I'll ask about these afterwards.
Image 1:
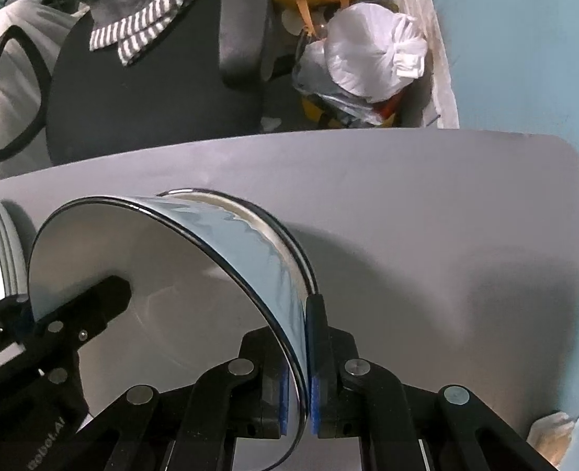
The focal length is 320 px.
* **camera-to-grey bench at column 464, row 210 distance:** 19 cm
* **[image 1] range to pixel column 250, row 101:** 43 cm
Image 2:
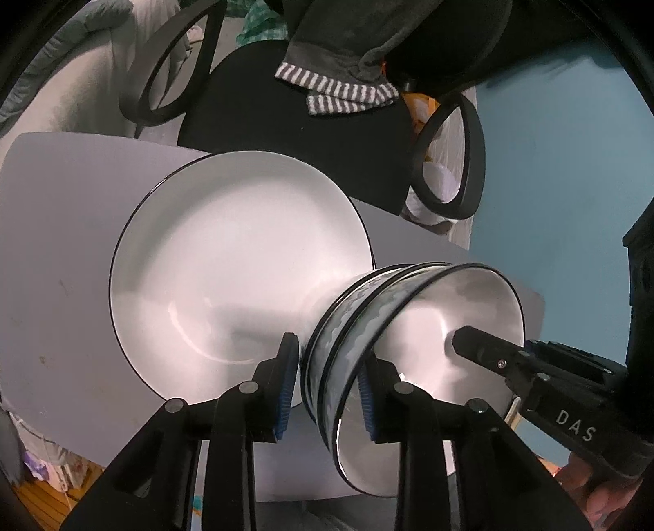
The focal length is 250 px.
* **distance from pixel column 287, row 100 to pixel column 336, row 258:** 39 cm
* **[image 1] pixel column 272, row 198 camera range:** 21 cm
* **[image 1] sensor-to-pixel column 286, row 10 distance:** 62 cm
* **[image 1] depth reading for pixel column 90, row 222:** 10 cm
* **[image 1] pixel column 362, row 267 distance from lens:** 20 cm
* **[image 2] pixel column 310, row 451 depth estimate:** 23 cm
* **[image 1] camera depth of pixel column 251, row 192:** 21 cm
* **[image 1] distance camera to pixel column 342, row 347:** 9 cm
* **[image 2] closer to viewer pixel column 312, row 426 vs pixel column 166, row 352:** Pixel column 166, row 352
